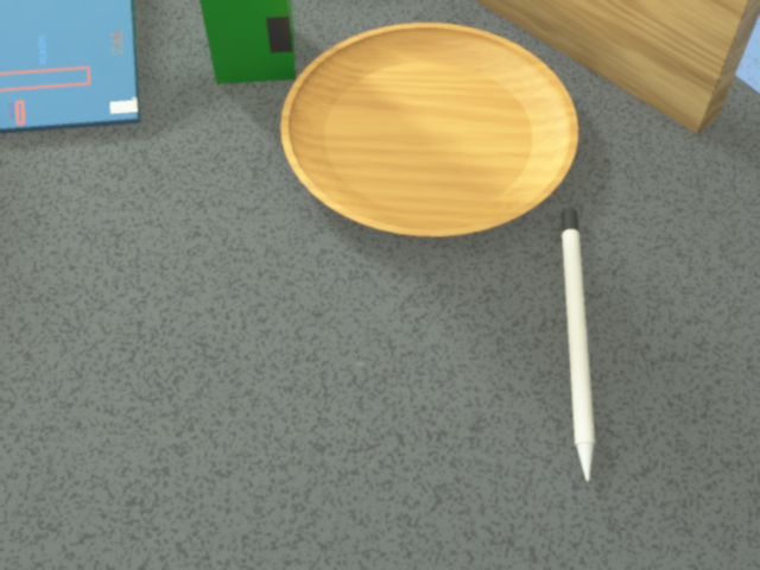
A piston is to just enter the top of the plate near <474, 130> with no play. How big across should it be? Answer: 16 centimetres
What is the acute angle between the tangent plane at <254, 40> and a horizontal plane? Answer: 90°
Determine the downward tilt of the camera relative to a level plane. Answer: 55°
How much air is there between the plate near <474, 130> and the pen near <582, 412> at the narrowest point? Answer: 1 centimetre
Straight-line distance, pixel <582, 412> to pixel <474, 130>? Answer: 18 centimetres
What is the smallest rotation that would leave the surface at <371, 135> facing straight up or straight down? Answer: 0°
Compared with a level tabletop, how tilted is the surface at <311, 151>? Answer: 22°
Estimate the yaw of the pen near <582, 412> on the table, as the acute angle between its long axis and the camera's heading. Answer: 4°
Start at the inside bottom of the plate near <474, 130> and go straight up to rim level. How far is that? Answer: 1 centimetre
